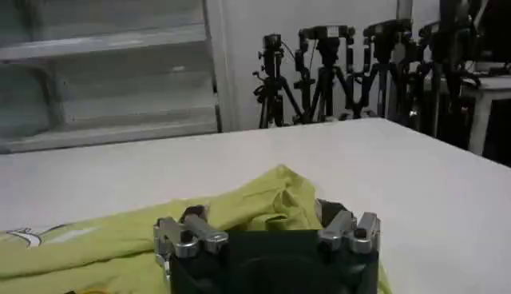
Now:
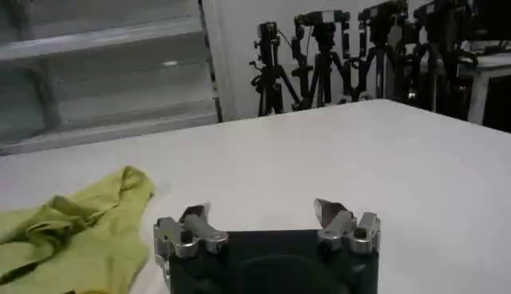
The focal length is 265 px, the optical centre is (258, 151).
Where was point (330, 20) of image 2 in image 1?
[334, 35]
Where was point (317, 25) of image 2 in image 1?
[321, 40]
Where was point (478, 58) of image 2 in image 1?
[481, 80]
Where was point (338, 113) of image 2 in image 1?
[335, 129]
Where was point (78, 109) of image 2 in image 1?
[82, 110]
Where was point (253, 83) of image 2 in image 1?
[255, 93]
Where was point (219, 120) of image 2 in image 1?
[219, 128]
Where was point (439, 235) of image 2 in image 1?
[416, 268]
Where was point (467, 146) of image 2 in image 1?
[457, 174]
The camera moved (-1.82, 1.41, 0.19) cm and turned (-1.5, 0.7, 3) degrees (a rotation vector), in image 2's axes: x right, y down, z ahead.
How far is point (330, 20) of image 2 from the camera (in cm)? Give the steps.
Same point in image 1: (334, 35)
Lens distortion: small
Without the rotation = (334, 35) rotated by (1.5, -0.7, -3) degrees = (325, 23)
Disparity in x = 325 - 330 = -5 px, too small to triangulate
Depth ≈ 117.2 cm
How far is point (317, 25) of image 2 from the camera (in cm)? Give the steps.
Same point in image 1: (321, 40)
Lens distortion: small
Without the rotation = (321, 40) rotated by (1.5, -0.7, -3) degrees = (312, 29)
Disparity in x = 312 - 317 = -5 px, too small to triangulate
Depth ≈ 117.2 cm
